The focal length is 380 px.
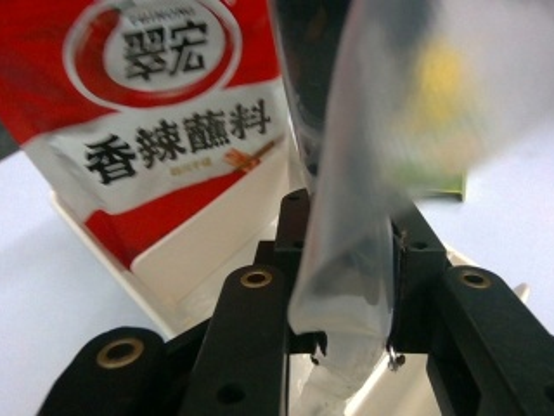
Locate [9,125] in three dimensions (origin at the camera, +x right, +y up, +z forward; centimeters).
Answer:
(-11.9, 3.7, 17.7)

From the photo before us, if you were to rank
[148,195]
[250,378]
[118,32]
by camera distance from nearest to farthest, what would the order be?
[250,378], [118,32], [148,195]

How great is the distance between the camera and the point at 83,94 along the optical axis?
18.5cm

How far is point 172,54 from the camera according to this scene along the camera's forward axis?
0.635 ft

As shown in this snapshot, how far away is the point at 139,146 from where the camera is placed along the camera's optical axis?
0.217m

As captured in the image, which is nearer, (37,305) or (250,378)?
(250,378)

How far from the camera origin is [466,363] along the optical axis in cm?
5.9

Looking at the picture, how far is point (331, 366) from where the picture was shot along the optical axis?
7.7 centimetres

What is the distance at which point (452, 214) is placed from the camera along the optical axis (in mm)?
290

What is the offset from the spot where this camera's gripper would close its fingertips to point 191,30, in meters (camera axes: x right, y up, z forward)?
(-0.061, 0.096, 0.078)

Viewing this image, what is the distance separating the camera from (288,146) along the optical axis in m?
0.263

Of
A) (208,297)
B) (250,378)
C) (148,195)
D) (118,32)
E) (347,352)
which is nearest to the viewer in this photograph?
(250,378)

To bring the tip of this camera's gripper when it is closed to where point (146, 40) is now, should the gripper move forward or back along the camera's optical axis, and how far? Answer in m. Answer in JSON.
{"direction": "forward", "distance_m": 0.071}

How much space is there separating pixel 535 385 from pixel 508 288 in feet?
0.083

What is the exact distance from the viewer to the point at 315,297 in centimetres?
7.4

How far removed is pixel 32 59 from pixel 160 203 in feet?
0.346

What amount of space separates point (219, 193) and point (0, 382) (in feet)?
0.596

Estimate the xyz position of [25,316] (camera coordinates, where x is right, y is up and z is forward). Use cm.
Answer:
(-17.6, -7.6, 27.8)

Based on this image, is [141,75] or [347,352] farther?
[141,75]

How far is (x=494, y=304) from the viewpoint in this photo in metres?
0.064

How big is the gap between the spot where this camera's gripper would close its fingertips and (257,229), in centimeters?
18.3

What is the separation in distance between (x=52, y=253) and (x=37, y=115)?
0.536 feet

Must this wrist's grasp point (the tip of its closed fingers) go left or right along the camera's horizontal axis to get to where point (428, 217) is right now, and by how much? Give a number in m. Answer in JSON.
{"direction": "right", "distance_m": 0.102}

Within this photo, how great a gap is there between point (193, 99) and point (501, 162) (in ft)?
0.876

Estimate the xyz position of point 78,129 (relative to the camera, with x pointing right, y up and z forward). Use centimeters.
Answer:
(-9.8, 3.9, 19.5)

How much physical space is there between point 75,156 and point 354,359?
0.184 m

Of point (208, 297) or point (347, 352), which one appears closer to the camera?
point (347, 352)
